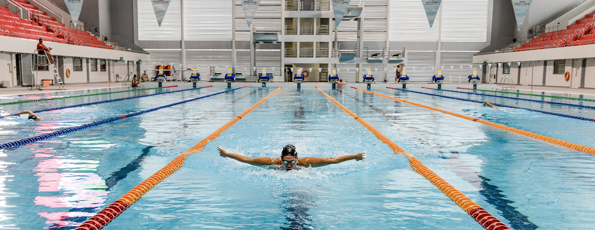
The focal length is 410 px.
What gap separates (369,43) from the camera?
29.4 metres

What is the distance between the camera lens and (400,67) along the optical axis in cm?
2597

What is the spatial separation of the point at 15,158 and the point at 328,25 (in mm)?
24734

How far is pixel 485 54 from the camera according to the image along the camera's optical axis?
93.7 ft

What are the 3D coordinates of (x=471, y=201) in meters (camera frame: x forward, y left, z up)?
(2.85, -1.22, -0.60)

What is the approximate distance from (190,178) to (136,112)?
586 cm

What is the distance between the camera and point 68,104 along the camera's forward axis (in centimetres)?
1054

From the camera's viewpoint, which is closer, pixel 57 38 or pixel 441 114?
pixel 441 114

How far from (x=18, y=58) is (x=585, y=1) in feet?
102

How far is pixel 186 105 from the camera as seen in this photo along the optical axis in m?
10.9

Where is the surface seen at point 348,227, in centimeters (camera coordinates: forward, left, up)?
(252, -32, -69)

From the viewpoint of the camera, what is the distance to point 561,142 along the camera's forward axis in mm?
5340

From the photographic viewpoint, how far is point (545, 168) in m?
4.05

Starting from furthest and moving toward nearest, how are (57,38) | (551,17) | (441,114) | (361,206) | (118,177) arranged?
(551,17) > (57,38) > (441,114) > (118,177) > (361,206)

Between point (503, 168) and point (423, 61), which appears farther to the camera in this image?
point (423, 61)

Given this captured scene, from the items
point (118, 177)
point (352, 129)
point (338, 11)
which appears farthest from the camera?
point (338, 11)

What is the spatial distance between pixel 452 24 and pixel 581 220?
96.4 ft

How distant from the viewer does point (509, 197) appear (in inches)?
123

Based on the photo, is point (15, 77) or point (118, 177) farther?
point (15, 77)

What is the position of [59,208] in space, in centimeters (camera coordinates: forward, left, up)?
(280, 163, -64)

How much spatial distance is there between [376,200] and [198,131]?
13.4 ft

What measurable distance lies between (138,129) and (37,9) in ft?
70.1

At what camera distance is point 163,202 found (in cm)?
296
